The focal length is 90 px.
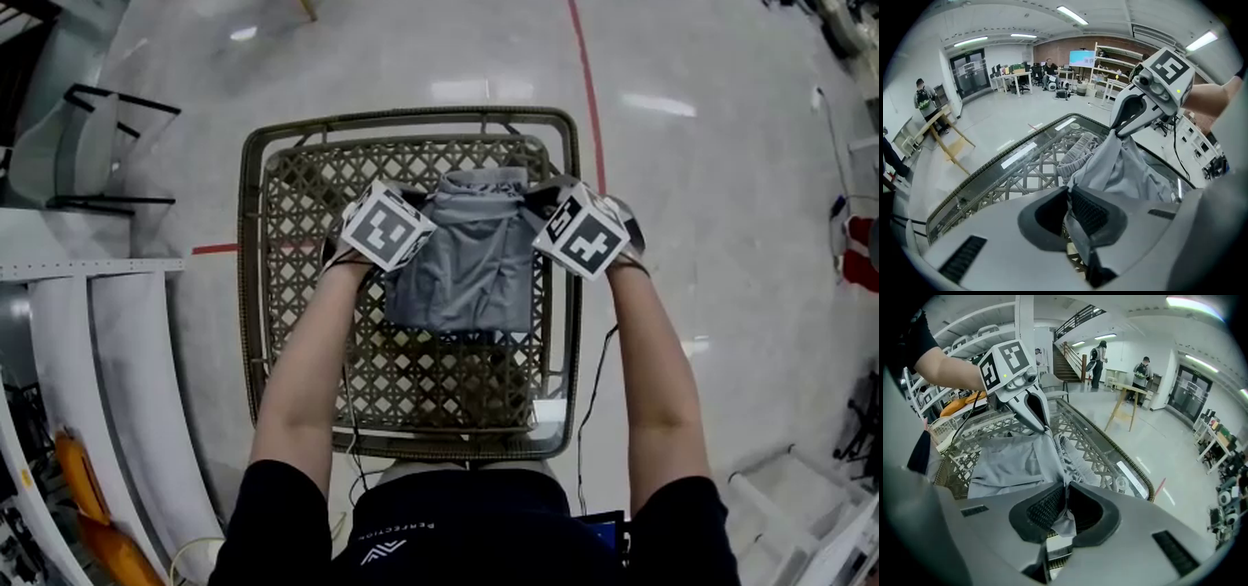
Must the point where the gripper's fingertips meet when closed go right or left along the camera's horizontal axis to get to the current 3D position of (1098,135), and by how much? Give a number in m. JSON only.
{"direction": "right", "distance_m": 0.089}

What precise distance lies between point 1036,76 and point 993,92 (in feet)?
7.513

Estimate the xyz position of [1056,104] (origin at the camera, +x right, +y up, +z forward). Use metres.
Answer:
(-0.274, 1.017, 2.053)

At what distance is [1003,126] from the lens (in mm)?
1352

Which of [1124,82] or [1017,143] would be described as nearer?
[1017,143]

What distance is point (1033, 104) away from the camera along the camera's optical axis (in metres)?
2.007

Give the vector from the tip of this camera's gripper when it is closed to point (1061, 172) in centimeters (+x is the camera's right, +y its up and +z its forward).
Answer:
(-1.8, 0.4, 4.2)

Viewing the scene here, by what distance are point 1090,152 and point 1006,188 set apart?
0.605ft

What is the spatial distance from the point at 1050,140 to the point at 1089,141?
0.102 meters

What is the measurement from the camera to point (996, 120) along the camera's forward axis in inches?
57.90

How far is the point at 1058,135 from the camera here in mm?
245

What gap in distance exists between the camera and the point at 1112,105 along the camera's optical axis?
235.6 centimetres

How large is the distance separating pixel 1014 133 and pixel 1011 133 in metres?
0.040

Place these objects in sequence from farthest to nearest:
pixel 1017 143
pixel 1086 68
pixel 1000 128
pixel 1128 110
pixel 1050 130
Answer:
pixel 1086 68
pixel 1000 128
pixel 1050 130
pixel 1017 143
pixel 1128 110

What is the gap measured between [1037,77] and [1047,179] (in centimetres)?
489.2

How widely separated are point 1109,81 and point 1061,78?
263.5 cm

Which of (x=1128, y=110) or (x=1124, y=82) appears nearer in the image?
(x=1128, y=110)

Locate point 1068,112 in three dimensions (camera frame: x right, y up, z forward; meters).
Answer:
(0.024, 0.700, 1.804)

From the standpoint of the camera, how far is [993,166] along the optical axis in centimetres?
15.6

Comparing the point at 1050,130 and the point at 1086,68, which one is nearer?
the point at 1050,130

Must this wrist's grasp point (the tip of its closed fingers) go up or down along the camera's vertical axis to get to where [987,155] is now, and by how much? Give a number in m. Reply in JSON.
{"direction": "down", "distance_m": 0.079}

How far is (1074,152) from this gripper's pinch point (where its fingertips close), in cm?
8.0

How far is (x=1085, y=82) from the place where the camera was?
259.9 cm

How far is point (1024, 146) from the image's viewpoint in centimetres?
20.5

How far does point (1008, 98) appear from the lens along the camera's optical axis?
92.75 inches

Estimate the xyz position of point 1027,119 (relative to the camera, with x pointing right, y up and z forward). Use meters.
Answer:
(-0.762, 0.484, 1.523)

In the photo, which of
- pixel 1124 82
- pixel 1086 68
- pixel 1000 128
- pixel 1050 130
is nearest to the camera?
pixel 1050 130
